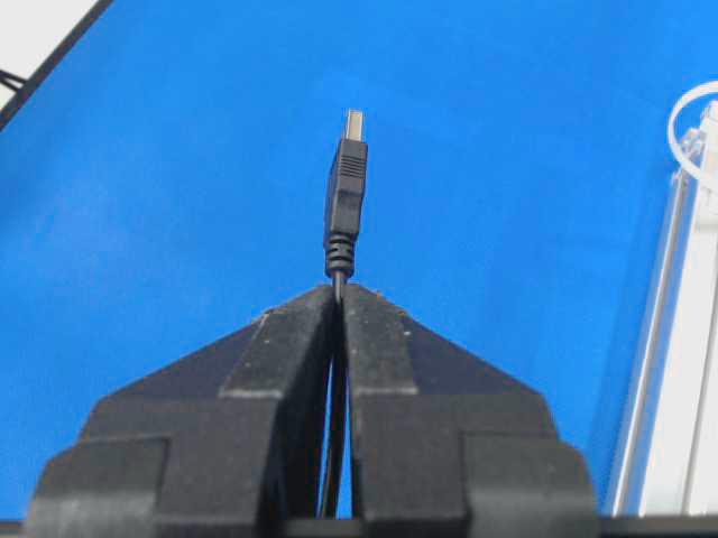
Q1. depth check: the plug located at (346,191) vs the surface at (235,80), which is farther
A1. The surface at (235,80)

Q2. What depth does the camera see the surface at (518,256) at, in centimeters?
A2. About 28.7 centimeters

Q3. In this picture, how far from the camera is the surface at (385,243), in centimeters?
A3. About 28.5 centimeters

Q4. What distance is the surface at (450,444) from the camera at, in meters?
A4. About 0.073 meters

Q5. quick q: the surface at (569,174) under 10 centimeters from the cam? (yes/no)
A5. No

